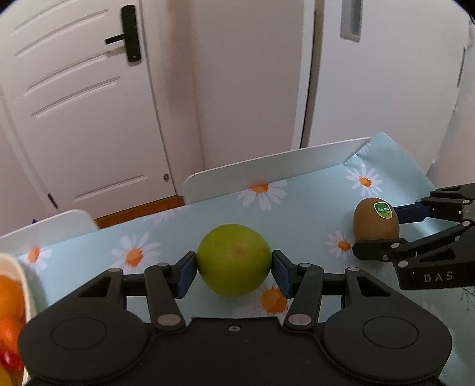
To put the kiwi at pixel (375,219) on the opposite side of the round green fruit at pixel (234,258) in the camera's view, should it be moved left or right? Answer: Left
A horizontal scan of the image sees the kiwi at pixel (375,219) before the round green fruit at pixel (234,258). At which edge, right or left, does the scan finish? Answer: Left
